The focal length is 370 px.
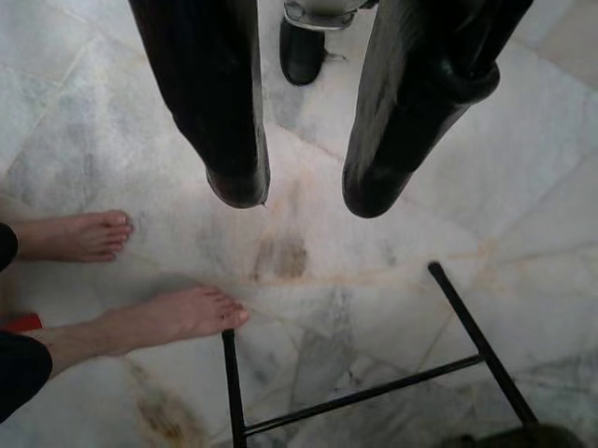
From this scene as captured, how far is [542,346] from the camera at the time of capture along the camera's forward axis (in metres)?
0.81

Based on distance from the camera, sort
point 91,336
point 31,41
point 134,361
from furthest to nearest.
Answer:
point 134,361 > point 31,41 > point 91,336

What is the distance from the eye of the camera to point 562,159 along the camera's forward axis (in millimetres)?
683

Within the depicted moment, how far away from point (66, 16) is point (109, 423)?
0.80m

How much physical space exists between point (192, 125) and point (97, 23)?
0.67 metres

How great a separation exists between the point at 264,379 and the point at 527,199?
630 millimetres

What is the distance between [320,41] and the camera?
563mm

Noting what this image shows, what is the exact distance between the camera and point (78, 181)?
2.086ft

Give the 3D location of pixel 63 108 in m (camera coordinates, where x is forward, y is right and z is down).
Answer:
(0.606, -0.393, -0.200)

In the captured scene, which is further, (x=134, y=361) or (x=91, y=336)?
(x=134, y=361)

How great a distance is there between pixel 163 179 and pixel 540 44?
694mm

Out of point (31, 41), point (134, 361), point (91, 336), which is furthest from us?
point (134, 361)

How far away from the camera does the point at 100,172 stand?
0.63 m

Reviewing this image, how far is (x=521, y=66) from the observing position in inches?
25.00

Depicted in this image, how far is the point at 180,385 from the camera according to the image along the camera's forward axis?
2.487 feet

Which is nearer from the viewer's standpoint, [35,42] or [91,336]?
[91,336]

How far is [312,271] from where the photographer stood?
706 mm

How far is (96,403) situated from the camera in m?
0.79

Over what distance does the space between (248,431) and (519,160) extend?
66.8 cm

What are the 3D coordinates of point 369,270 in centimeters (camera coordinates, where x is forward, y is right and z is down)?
(71.3, 13.5, 8.0)

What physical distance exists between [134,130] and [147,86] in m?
0.08

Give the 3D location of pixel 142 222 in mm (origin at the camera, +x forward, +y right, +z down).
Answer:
(660, -282, -11)

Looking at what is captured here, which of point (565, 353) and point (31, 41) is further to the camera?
point (565, 353)
